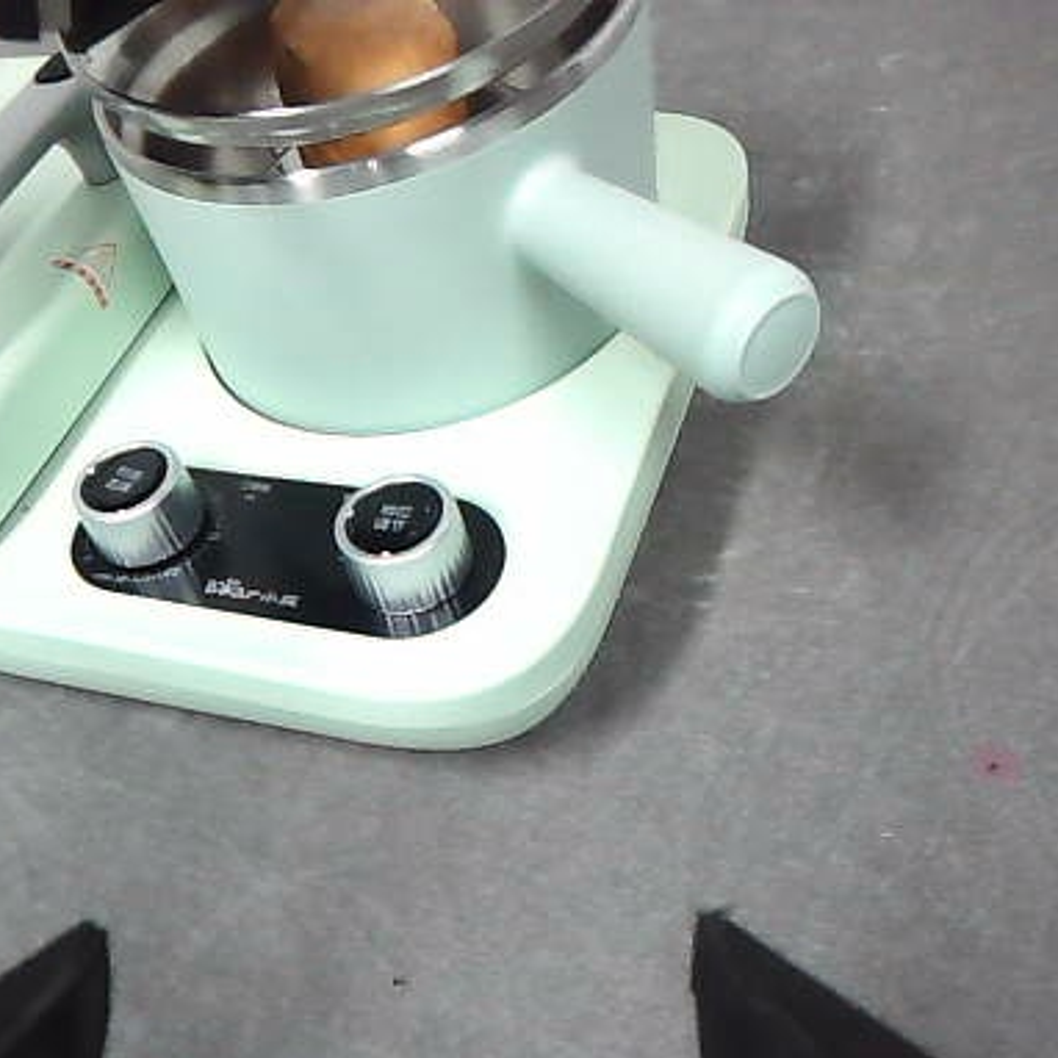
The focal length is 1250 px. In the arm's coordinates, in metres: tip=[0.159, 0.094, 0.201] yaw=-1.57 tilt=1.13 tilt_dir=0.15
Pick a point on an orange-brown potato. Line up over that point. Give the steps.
Orange-brown potato: pixel (355, 54)
Going straight down, the gripper lands: below the image
Gap right in the image ≈ -0.022 m
Gap up in the image ≈ 0.293 m
Image right, in the arm's axes = (cos(yaw), sin(yaw)) = (cos(-1.57), sin(-1.57)) = (0.001, -1.000)
Image up, in the arm's axes = (-sin(yaw), cos(yaw)) = (1.000, 0.001)
Move = gap right · image right + gap up · image up = -0.022 · (0.001, -1.000) + 0.293 · (1.000, 0.001) = (0.293, 0.022) m
Goal = tip + move = (0.159, 0.094) + (0.293, 0.022) = (0.452, 0.116) m
Distance to move = √(0.293² + 0.022²) = 0.294 m
Lined up already (within 0.02 m)? 0.294 ≥ 0.02, so no
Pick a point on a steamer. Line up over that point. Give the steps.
Steamer: pixel (402, 261)
Going straight down, the gripper lands: below the image
Gap right in the image ≈ -0.018 m
Gap up in the image ≈ 0.233 m
Image right, in the arm's axes = (cos(yaw), sin(yaw)) = (cos(-1.57), sin(-1.57)) = (0.001, -1.000)
Image up, in the arm's axes = (-sin(yaw), cos(yaw)) = (1.000, 0.001)
Move = gap right · image right + gap up · image up = -0.018 · (0.001, -1.000) + 0.233 · (1.000, 0.001) = (0.233, 0.018) m
Goal = tip + move = (0.159, 0.094) + (0.233, 0.018) = (0.392, 0.112) m
Distance to move = √(0.233² + 0.018²) = 0.234 m
Lined up already (within 0.02 m)? 0.234 ≥ 0.02, so no
